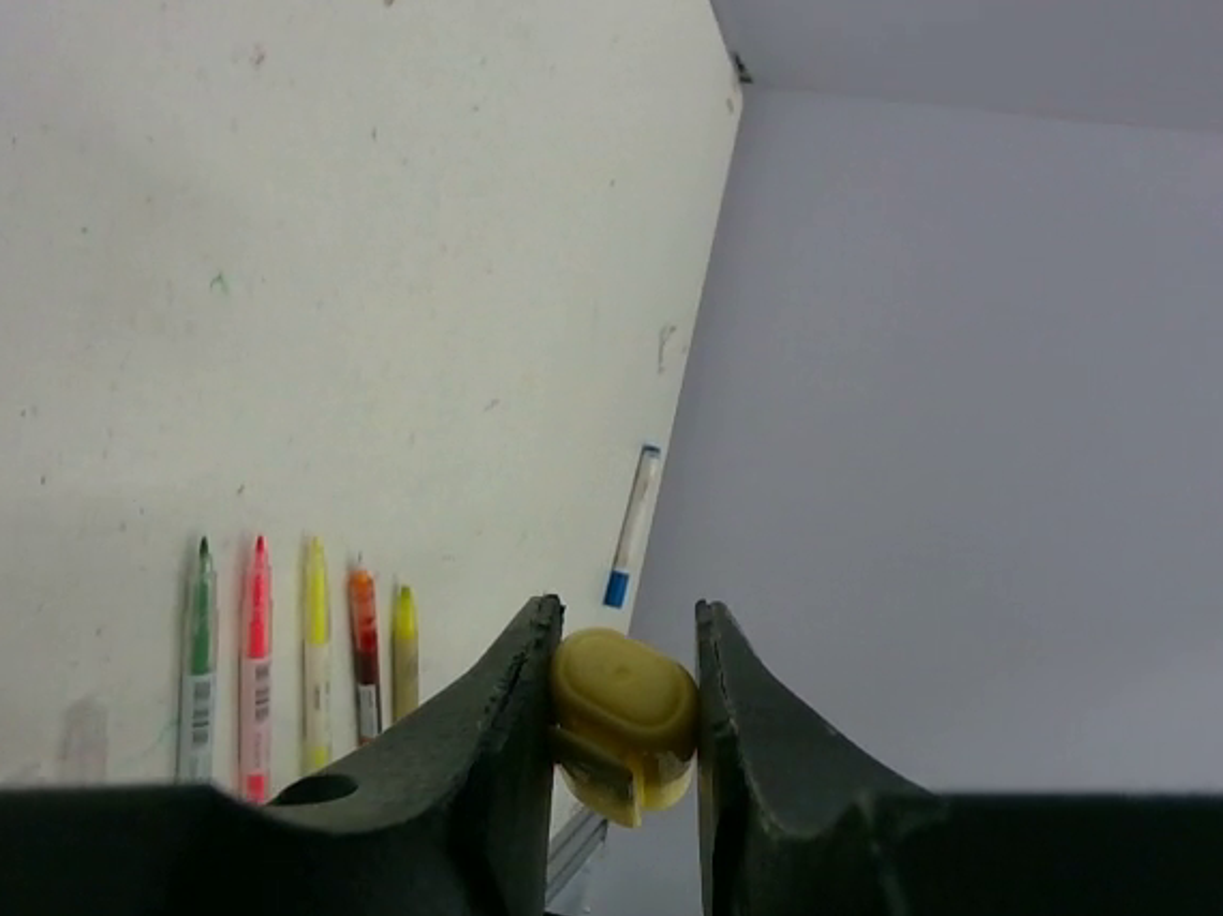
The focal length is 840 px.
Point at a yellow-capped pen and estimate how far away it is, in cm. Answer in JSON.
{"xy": [406, 623], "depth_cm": 38.9}
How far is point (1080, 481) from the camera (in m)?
0.777
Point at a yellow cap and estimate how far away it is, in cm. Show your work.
Position in the image: (625, 702)
Edge pixels: (624, 638), (624, 824)
Span in the image = 824 - 638 = 186 px
Real span: about 2.8 cm
Distance from the camera = focal length * real span / span in the image = 840 * 2.8 / 186 = 12.6 cm
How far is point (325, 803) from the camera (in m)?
0.067
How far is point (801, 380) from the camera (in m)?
0.836
